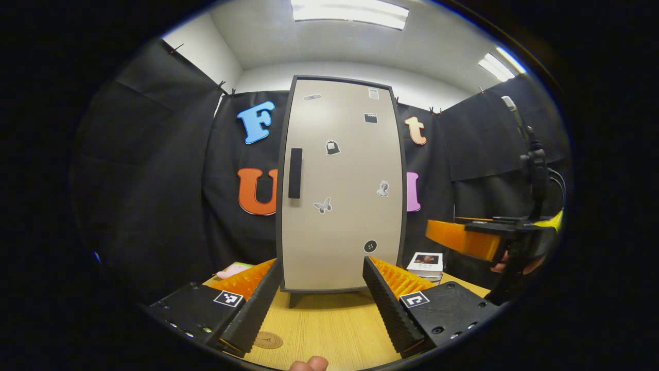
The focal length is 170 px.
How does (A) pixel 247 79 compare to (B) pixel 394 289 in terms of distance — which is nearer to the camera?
(B) pixel 394 289

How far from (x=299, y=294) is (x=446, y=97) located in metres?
2.12

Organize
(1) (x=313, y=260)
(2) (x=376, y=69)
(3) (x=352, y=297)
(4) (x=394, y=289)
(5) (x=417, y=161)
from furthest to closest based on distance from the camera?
(2) (x=376, y=69)
(5) (x=417, y=161)
(3) (x=352, y=297)
(1) (x=313, y=260)
(4) (x=394, y=289)

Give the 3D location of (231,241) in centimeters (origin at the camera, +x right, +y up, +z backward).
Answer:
(-58.0, -37.6, -82.3)

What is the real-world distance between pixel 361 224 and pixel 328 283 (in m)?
0.23

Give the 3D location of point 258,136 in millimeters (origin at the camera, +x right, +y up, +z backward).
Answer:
(-437, 358, -930)

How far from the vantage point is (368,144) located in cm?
46.9

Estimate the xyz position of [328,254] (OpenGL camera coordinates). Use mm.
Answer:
(3, -216, -428)

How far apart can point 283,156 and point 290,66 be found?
173.6 cm

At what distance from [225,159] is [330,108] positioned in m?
0.75

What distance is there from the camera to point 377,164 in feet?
1.52

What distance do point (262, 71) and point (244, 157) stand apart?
4.557ft

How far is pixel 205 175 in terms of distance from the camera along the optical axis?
2.643 ft

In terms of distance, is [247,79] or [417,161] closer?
[417,161]

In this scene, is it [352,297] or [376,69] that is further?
[376,69]

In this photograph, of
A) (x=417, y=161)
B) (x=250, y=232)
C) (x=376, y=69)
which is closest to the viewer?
(x=250, y=232)

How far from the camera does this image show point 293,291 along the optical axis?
1.323ft

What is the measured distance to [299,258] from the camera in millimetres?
421

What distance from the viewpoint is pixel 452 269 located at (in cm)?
85.2

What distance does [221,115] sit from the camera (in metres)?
0.87

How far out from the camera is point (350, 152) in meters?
0.46

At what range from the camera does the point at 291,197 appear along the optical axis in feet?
1.42

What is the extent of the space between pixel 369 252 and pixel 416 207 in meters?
0.70
